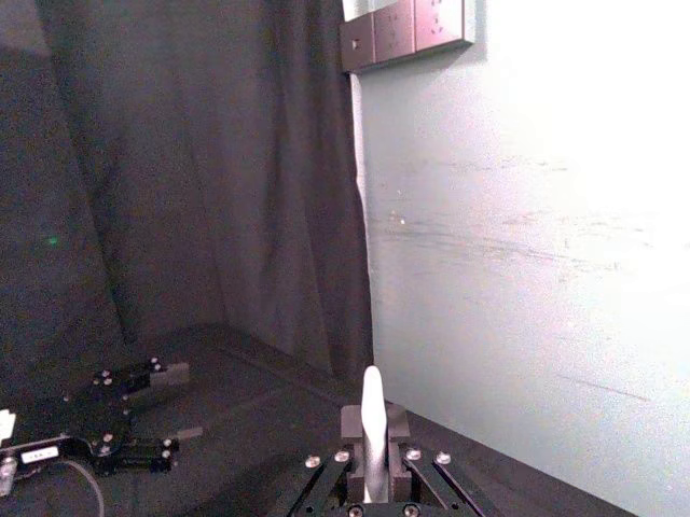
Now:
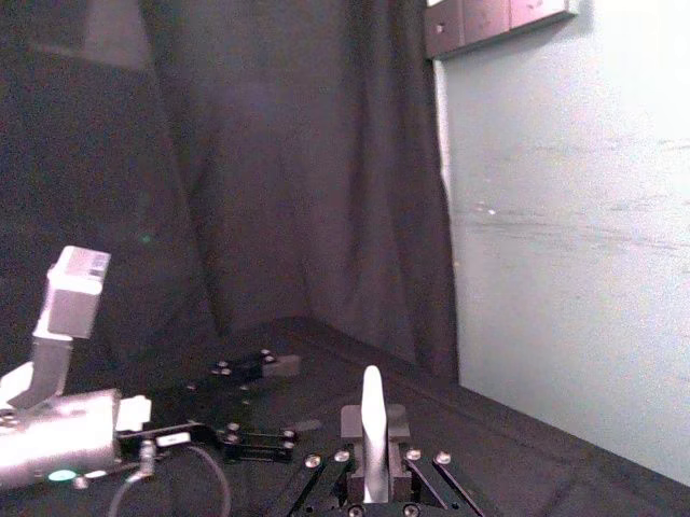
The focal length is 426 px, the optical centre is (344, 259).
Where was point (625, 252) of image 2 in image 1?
[515, 262]
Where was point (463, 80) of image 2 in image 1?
[376, 95]
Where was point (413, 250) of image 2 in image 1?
[329, 257]
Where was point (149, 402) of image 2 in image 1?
[13, 416]
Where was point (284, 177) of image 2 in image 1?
[197, 180]
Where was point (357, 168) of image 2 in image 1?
[273, 174]
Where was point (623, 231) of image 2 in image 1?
[514, 242]
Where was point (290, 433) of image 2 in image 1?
[168, 442]
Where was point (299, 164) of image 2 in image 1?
[213, 168]
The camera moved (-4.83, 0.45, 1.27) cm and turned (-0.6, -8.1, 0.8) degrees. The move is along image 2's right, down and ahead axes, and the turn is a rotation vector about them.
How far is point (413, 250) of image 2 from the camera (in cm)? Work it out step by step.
Match in image 1: (329, 257)
Lens distortion: small
Corrected for the turn = (329, 257) rotated by (0.6, 8.1, -0.8) degrees = (389, 252)
Shift in x = 389 - 413 = -24 px
Pixels from centre = 389 - 344 = 45 px
Depth = (focal length * move right - pixels from centre * move ahead) / shift = (426 * (-4.83) - 45 * 1.27) / (-24) = (-2057.58 - 57.15) / (-24) = -2114.73 / (-24) = 88.1 cm
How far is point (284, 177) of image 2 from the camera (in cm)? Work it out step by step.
Match in image 1: (197, 180)
Lens distortion: small
Corrected for the turn = (197, 180) rotated by (0.6, 8.1, -0.8) degrees = (260, 180)
Shift in x = 260 - 284 = -24 px
Pixels from centre = 260 - 344 = -84 px
Depth = (focal length * move right - pixels from centre * move ahead) / shift = (426 * (-4.83) - (-84) * 1.27) / (-24) = (-2057.58 - (-106.68)) / (-24) = -1950.9 / (-24) = 81.3 cm
